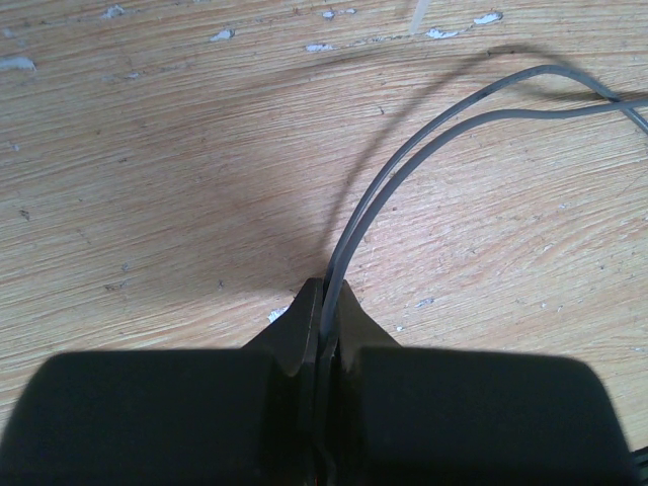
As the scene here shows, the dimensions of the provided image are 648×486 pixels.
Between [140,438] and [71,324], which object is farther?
[71,324]

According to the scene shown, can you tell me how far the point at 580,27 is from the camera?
0.418 feet

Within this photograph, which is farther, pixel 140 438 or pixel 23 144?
pixel 23 144

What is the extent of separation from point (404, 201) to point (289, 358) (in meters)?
0.087

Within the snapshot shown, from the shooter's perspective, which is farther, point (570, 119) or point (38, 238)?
point (570, 119)

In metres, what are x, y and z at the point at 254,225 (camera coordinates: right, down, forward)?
(-0.024, -0.006, 0.136)

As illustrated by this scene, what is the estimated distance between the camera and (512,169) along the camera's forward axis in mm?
148

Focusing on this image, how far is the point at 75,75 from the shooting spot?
0.341 feet

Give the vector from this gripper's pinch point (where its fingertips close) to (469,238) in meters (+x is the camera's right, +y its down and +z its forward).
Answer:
(0.064, -0.020, 0.009)

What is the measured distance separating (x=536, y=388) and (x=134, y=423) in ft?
0.106

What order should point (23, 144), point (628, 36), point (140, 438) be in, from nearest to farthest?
point (140, 438) → point (23, 144) → point (628, 36)

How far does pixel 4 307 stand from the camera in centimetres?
13.0

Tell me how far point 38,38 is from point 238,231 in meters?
0.073

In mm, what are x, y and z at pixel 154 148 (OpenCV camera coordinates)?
(-50, -28, 117)

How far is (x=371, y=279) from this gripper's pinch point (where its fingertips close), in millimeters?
26

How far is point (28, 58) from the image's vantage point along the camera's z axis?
0.328ft

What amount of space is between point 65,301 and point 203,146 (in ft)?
0.238

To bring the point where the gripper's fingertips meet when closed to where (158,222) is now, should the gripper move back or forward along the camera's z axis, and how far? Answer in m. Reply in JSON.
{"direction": "back", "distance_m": 0.022}

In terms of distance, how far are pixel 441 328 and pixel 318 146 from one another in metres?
0.103

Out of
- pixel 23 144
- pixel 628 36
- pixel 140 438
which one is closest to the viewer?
pixel 140 438

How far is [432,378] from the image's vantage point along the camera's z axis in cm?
3.3

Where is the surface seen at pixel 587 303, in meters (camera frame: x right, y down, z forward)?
(0.130, 0.029, 0.194)

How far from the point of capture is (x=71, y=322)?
13.8cm

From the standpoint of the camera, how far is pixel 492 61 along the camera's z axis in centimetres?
12.6

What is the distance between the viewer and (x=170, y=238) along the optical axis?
0.131 meters

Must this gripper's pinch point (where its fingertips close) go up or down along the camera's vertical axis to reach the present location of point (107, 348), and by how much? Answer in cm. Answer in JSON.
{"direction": "down", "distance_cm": 2.1}

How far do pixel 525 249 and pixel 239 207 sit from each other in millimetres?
121
